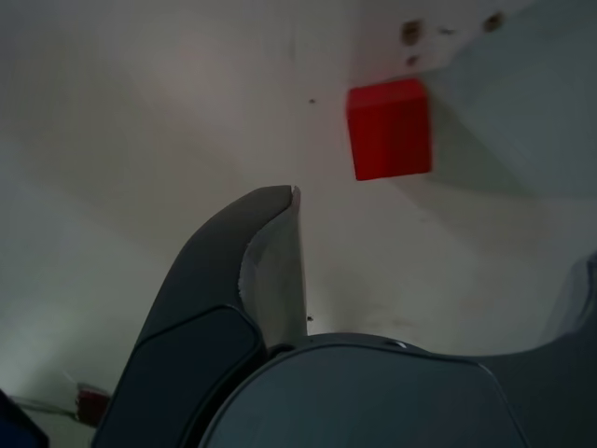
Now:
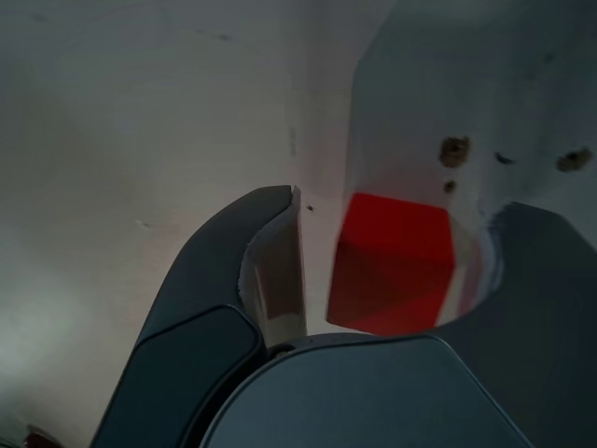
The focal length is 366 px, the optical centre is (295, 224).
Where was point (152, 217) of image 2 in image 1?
[184, 137]
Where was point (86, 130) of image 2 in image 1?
[123, 70]
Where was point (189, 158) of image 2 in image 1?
[213, 77]
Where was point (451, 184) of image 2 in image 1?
[413, 58]
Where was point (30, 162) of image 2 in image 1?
[74, 111]
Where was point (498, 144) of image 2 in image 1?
[440, 20]
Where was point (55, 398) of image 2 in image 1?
[103, 346]
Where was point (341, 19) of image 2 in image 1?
out of view
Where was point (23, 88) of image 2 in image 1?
[67, 42]
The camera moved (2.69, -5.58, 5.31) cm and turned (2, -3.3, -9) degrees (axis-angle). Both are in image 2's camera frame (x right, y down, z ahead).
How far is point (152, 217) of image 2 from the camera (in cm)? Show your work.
Match in image 1: (184, 137)
Lens distortion: small
Without the rotation = (184, 137) rotated by (-2, 3.3, 9) degrees = (221, 137)
Disparity in y = 137 − 217 = -80 px
Pixels from centre = 137 − 224 = -87 px
Depth = (focal length × move down − pixels from centre × move ahead) / disparity = (366 × (-5.58) − (-87) × 5.31) / (-80) = (-2042.28 − (-461.97)) / (-80) = -1580.31 / (-80) = 19.8 cm
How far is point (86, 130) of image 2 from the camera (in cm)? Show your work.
Match in image 1: (123, 70)
Lens distortion: small
Without the rotation = (123, 70) rotated by (-2, 3.3, 9) degrees = (174, 66)
Disparity in x = 174 − 86 = 88 px
Pixels from centre = 174 − 295 = -121 px
Depth = (focal length × move right − pixels from centre × move ahead) / disparity = (366 × 2.69 − (-121) × 5.31) / 88 = (984.54 − (-642.51)) / 88 = 1627.05 / 88 = 18.5 cm
